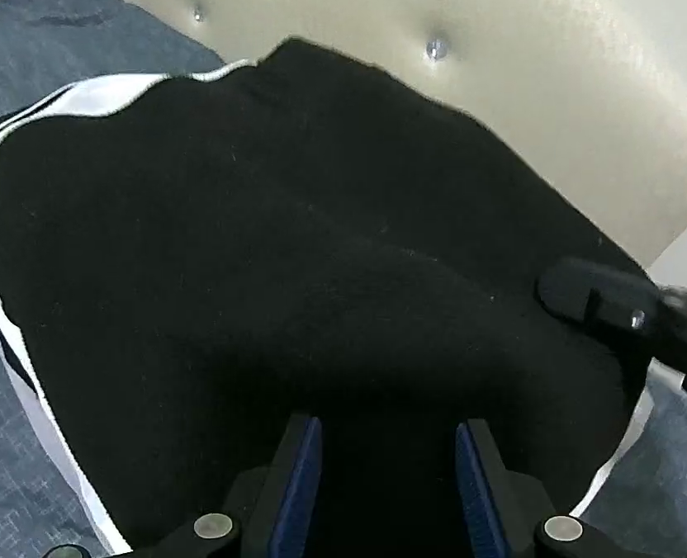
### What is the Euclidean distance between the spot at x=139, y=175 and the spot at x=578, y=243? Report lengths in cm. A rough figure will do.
16 cm

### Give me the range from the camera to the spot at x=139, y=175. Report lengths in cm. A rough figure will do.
15 cm

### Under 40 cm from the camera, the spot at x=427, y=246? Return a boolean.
True

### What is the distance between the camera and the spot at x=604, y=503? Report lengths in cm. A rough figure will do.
31 cm

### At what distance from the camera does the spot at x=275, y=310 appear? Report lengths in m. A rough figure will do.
0.13 m

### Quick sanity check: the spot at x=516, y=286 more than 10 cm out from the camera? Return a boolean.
True

